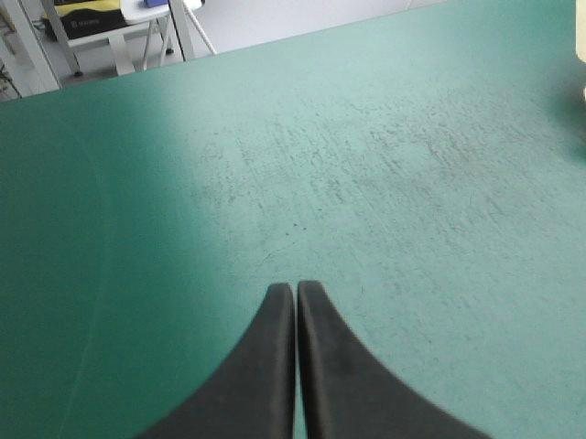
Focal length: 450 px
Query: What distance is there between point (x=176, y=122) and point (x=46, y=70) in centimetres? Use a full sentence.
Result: A straight line from point (x=176, y=122) to point (x=46, y=70) would be 138.7 centimetres long.
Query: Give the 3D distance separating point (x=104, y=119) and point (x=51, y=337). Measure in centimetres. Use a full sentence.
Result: The distance from point (x=104, y=119) to point (x=51, y=337) is 34.0 centimetres.
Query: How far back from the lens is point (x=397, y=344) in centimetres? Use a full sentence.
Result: The estimated depth of point (x=397, y=344) from the camera is 32.0 centimetres.
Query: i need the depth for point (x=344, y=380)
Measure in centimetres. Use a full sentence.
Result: The scene depth at point (x=344, y=380) is 7.3 centimetres.
